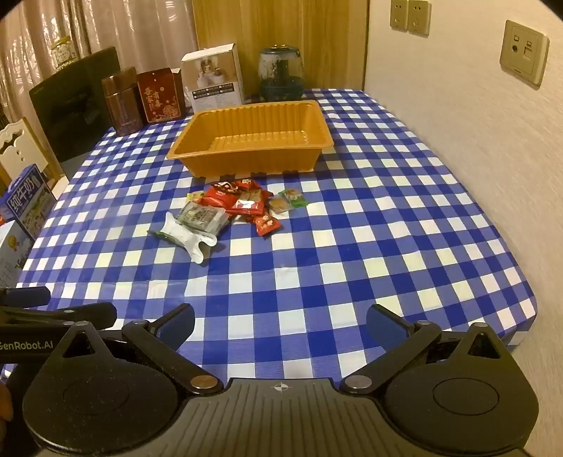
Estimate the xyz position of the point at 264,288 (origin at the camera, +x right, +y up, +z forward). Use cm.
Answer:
(-1.8, -5.0, 29.6)

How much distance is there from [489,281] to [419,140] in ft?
1.205

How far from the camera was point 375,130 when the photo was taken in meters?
0.537

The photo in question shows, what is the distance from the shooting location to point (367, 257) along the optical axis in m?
0.315

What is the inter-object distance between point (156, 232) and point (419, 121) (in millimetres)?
582

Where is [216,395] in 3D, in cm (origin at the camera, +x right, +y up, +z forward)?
(-1.5, -3.5, 5.3)

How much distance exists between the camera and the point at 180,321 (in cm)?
10.7

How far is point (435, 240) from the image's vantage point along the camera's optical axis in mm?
324

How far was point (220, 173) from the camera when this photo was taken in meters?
0.440

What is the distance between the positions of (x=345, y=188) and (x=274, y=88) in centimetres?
39.8

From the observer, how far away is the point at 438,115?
0.428 m

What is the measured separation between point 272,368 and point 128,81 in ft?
2.479

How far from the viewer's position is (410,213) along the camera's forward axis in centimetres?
36.1

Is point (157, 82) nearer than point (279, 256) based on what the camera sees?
No

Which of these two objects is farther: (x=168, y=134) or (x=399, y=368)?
(x=168, y=134)

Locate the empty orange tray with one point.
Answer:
(252, 135)

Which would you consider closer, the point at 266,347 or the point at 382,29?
the point at 266,347

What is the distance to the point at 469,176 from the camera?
383 millimetres
